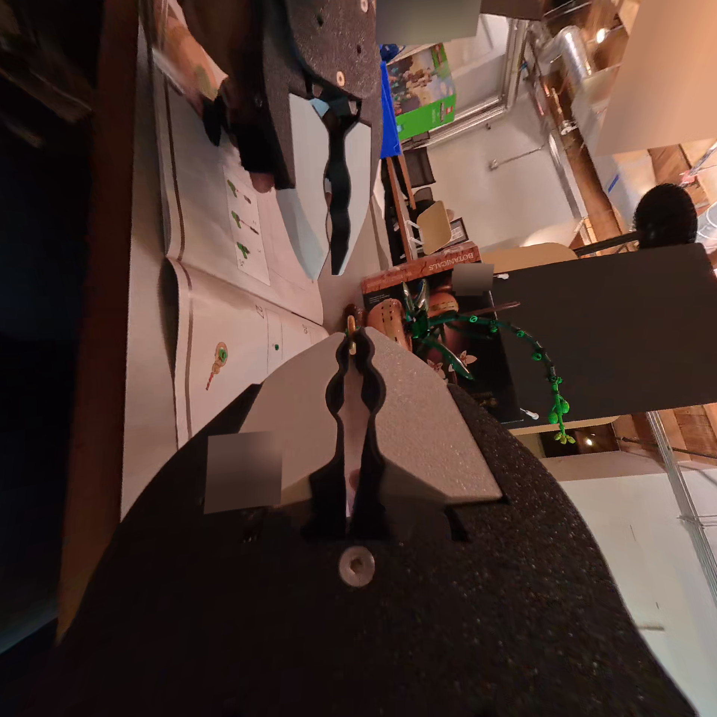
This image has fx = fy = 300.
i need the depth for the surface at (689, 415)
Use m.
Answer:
3.758 m
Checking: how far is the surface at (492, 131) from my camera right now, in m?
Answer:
4.974 m
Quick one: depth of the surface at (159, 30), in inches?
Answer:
7.0 in
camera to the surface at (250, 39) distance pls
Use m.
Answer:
0.134 m
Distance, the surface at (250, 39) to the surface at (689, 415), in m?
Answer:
5.599 m
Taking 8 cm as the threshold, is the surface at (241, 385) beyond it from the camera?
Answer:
yes
